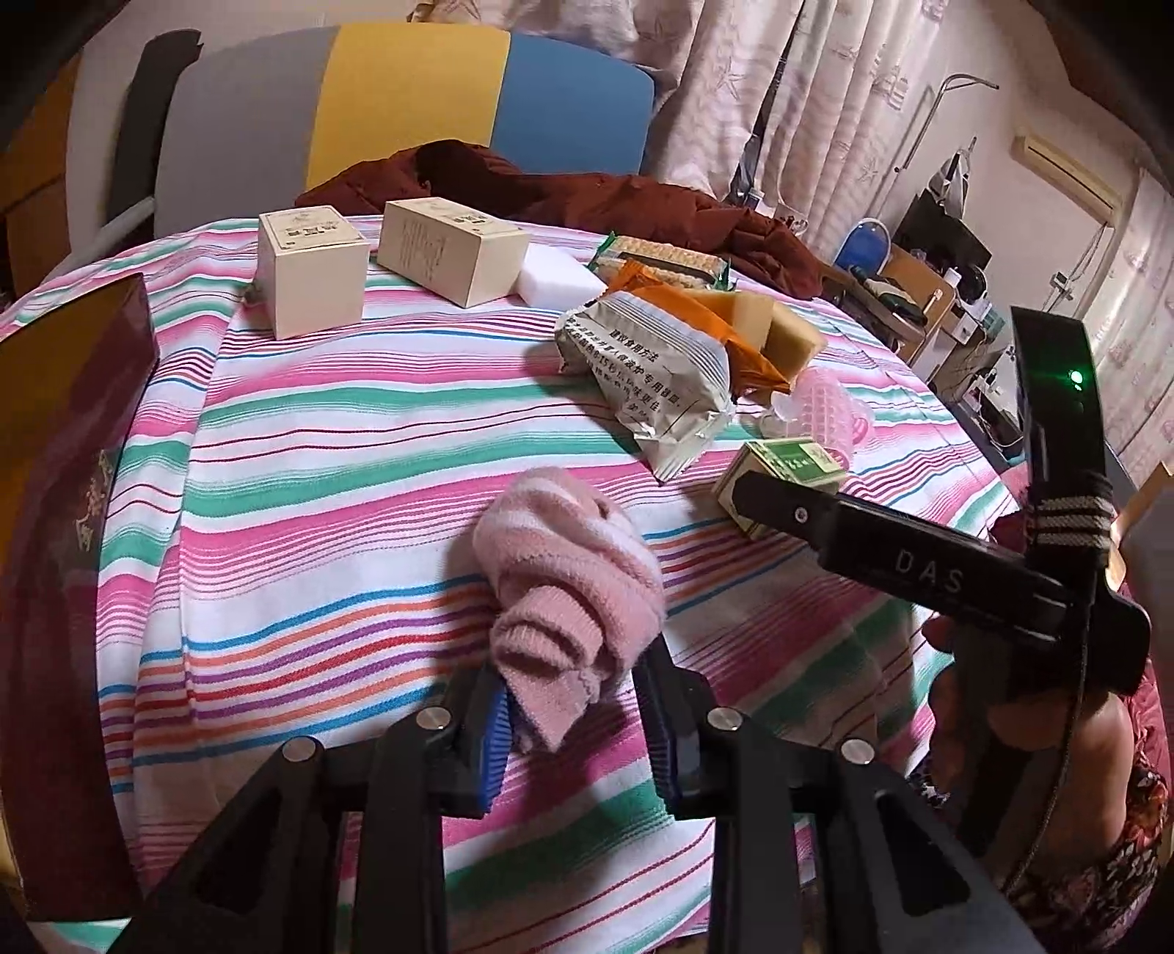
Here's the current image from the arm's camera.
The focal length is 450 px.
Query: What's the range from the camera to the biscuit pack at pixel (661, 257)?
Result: 30.4 centimetres
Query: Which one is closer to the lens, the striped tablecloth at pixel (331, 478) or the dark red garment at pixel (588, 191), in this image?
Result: The striped tablecloth
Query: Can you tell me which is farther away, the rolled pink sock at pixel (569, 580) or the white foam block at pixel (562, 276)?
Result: The white foam block
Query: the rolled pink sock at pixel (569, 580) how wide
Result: 3.9 centimetres
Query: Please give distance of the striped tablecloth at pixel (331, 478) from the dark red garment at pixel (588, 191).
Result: 58.6 centimetres
